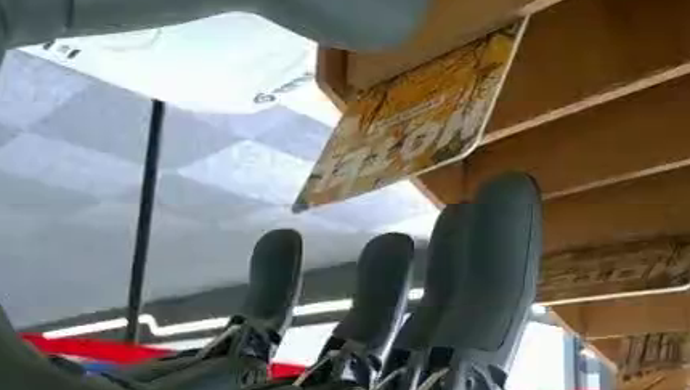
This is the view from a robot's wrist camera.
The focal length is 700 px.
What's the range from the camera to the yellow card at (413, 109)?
That's 0.16 m.
